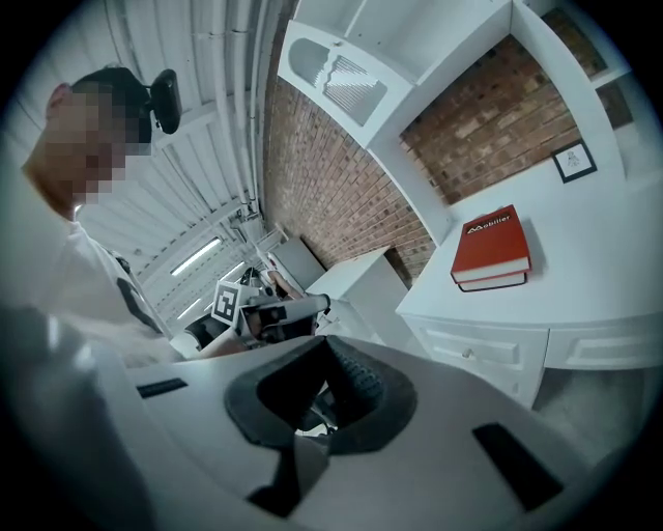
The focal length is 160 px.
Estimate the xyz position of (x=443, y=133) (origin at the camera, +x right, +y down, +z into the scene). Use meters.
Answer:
(0.520, -0.573, 0.495)

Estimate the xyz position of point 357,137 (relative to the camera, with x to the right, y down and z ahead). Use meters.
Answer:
(0.119, -0.488, 0.525)

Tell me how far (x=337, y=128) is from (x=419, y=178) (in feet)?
2.175

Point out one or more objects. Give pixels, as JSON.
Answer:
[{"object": "red books", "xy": [491, 246]}]

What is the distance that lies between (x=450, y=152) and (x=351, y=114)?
47.9cm

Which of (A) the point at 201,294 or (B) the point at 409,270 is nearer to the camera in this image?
(B) the point at 409,270

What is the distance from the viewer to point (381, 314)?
1.123 metres

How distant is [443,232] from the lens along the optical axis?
2.025 feet

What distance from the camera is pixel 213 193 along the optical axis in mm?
2129

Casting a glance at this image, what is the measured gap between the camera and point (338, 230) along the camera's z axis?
66.71 inches

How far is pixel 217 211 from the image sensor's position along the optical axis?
252.9cm

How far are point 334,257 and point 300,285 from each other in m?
0.709

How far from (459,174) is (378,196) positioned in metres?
0.539

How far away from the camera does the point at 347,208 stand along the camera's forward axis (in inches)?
53.14

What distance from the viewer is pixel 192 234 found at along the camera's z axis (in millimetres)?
2324

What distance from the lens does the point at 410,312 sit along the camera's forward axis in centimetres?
41.4

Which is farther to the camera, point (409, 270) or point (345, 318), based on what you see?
point (345, 318)

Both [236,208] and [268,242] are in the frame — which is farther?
[268,242]
